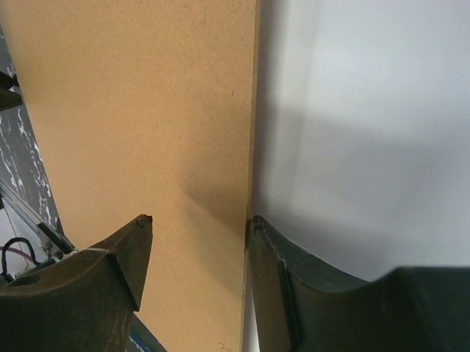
The left/right gap between the gripper fingers and the plain brown backing board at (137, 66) measures three centimetres to the left.
The axial distance from the jaws to the plain brown backing board is seven centimetres.
